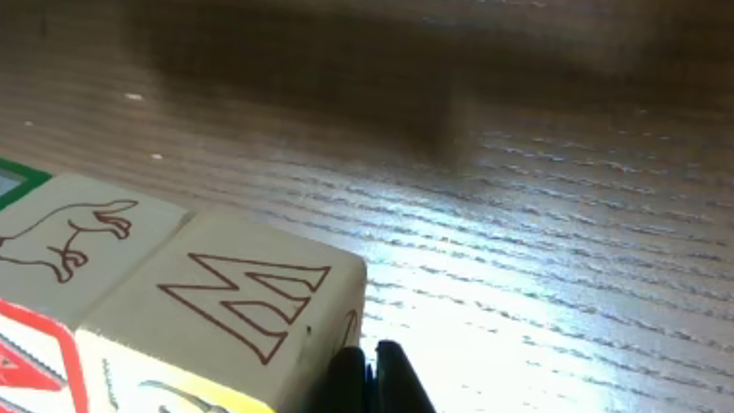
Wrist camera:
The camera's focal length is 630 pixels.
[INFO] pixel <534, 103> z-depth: 0.13 metres
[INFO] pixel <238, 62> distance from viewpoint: 0.16 metres
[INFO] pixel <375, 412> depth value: 0.07 metres
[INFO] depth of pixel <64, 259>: 0.10 metres
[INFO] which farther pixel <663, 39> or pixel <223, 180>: Pixel <223, 180>
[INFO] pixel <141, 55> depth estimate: 0.17 metres
